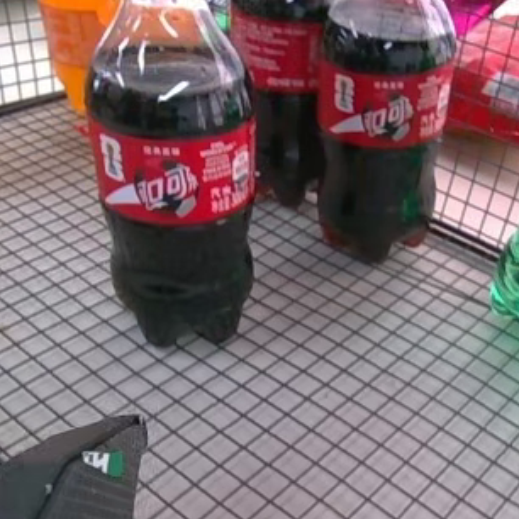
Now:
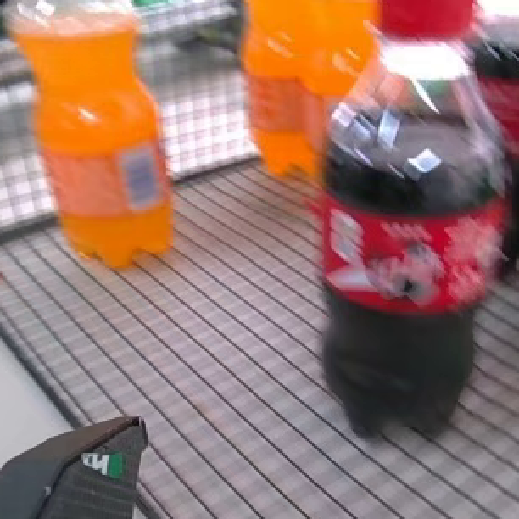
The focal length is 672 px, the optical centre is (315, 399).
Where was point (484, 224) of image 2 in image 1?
[237, 148]
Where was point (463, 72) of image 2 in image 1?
[202, 5]
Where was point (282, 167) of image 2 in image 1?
hidden
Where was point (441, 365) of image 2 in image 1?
[218, 276]
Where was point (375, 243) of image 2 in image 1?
[138, 163]
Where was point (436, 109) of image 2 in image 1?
[178, 38]
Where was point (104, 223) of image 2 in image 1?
out of view
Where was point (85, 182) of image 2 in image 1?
out of view
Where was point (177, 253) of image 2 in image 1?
out of view
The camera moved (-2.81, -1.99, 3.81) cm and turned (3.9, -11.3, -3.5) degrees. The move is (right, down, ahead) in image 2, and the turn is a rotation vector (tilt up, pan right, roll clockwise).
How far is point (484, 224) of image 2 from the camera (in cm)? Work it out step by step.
Match in image 1: (237, 148)
Lens distortion: small
With the camera's turn undone = (237, 148) rotated by (-3.9, 11.3, 3.5) degrees = (384, 199)
Disparity in x = 384 - 484 = -100 px
Pixels from centre = 384 - 315 = 69 px
Depth = (focal length * move right - pixels from centre * move ahead) / disparity = (672 * (-2.81) - 69 * 3.81) / (-100) = (-1888.32 - 262.89) / (-100) = -2151.21 / (-100) = 21.5 cm
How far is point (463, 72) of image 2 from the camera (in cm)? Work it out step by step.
Match in image 1: (202, 5)
Lens distortion: too large to triangulate
Depth ~ 19.8 cm
